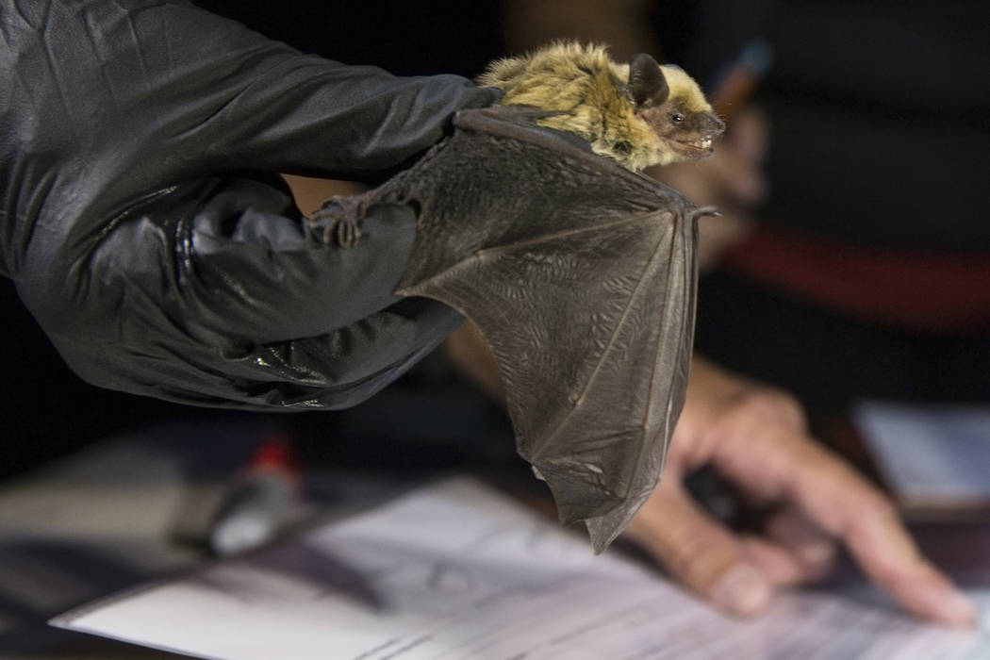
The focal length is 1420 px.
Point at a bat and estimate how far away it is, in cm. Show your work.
Position in the image: (557, 295)
Opposite edges: (467, 113), (652, 488)
Size in the image = sqrt((652 - 467)^2 + (488 - 113)^2) = 418 px
Real size: about 7.6 cm
Distance = focal length * real size / size in the image = 1420 * 7.6 / 418 = 25.8 cm
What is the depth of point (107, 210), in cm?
24.2
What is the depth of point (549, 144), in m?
0.246
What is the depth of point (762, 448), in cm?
38.2
